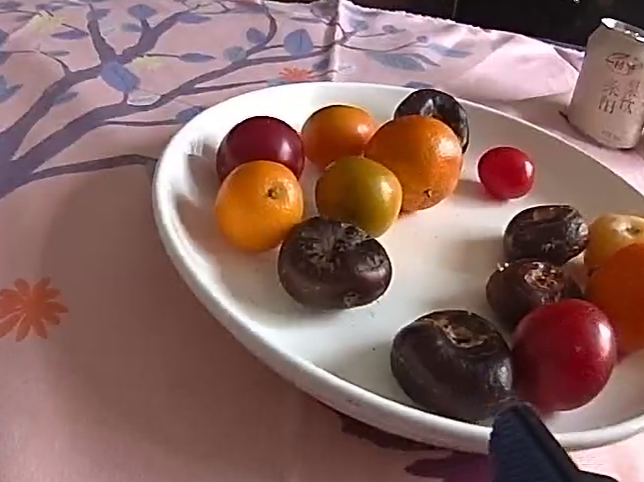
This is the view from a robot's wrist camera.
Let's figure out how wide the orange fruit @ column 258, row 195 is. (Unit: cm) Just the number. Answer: 3.4
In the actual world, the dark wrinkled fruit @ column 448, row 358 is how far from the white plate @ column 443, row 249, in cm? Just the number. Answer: 9.9
